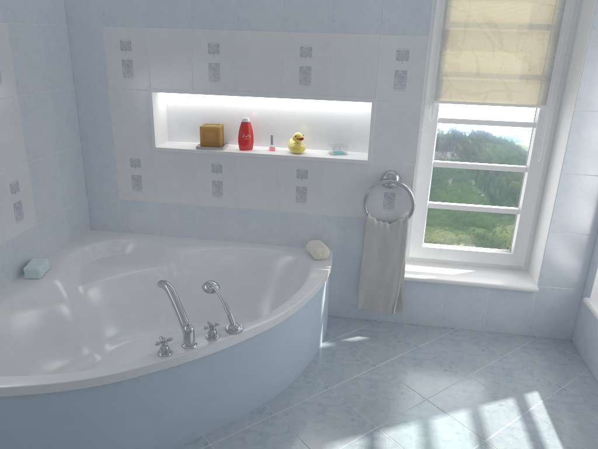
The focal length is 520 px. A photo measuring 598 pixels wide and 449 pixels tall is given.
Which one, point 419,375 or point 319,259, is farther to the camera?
point 319,259

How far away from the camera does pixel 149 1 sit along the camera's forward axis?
2.78 metres

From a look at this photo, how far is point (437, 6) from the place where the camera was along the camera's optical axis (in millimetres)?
2751

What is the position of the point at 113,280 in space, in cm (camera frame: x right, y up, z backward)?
(-104, -31, -289)

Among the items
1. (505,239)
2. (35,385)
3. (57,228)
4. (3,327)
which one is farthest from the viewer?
(505,239)

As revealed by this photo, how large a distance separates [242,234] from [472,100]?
153 centimetres

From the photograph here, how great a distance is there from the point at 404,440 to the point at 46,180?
2.25m

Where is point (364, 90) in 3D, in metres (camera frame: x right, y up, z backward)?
(0.35, 0.72, -2.77)

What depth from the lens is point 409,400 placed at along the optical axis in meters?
2.52

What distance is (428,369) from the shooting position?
2760 millimetres

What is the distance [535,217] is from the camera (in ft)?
10.1

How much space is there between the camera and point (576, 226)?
9.33 ft

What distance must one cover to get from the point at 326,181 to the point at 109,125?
1.32 meters

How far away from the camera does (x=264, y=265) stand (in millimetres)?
3089

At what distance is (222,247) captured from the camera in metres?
3.11

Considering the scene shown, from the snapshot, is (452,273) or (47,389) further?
(452,273)

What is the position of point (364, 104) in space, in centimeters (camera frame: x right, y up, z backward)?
(38, 69, -298)

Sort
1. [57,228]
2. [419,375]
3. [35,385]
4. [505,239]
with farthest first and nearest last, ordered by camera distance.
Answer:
[505,239]
[57,228]
[419,375]
[35,385]

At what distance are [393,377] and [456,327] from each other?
0.69m

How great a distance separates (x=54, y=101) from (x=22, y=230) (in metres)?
0.73

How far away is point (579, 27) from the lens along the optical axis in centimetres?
266

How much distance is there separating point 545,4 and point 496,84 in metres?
0.44
